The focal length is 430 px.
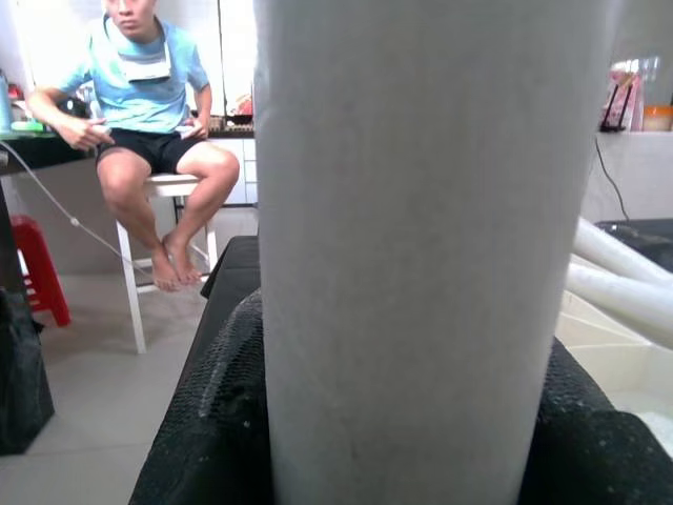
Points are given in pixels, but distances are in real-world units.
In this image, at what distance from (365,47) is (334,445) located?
49 mm

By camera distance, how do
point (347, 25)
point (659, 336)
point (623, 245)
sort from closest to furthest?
1. point (347, 25)
2. point (659, 336)
3. point (623, 245)

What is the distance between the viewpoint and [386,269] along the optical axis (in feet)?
0.184

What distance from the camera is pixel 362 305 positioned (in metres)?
0.057

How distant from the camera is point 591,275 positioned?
0.352 m

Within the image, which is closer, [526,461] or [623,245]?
[526,461]

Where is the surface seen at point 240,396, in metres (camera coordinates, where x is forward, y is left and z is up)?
(0.059, 0.013, -0.020)

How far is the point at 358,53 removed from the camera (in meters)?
0.050

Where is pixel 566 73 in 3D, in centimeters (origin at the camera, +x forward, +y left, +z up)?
(5.0, -2.8, 2.1)

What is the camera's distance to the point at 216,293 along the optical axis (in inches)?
21.12

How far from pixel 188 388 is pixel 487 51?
59 millimetres

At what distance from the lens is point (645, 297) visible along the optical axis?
305 mm

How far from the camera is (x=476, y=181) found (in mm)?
53

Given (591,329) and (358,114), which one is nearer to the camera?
(358,114)

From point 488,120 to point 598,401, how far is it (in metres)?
0.044

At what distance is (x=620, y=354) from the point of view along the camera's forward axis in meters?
0.282

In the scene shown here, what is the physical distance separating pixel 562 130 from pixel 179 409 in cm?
6.2

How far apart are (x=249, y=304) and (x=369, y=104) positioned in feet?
0.141

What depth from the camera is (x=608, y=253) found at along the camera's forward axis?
411 millimetres

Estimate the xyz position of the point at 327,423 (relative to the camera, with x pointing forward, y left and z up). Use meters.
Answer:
(0.054, 0.001, -0.022)

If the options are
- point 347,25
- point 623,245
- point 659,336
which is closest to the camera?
point 347,25

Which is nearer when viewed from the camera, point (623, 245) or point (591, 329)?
point (591, 329)
